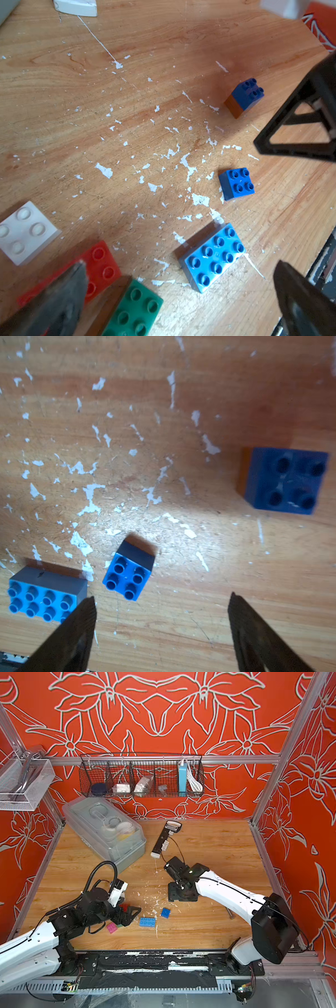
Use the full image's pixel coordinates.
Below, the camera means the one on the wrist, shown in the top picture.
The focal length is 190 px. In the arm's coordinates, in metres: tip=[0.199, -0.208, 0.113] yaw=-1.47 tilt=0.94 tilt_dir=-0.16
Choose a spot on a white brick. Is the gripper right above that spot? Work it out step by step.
White brick: pixel (23, 232)
Where the gripper would land: (143, 264)
Offset right in the picture ≈ -0.097 m
Offset up in the picture ≈ 0.022 m
Picture right, in the arm's axes = (cos(yaw), sin(yaw)) = (cos(-1.47), sin(-1.47)) = (0.101, -0.995)
Picture up, in the arm's axes = (-sin(yaw), cos(yaw)) = (0.995, 0.101)
Move = offset right × picture right + offset up × picture up = -0.097 × (0.101, -0.995) + 0.022 × (0.995, 0.101) = (0.012, 0.099) m
New position = tip + move = (0.199, -0.208) + (0.012, 0.099) = (0.211, -0.109) m
Length of the move = √(0.012² + 0.099²) = 0.100 m
Lined up (within 0.02 m)? 0.100 ≥ 0.02, so no
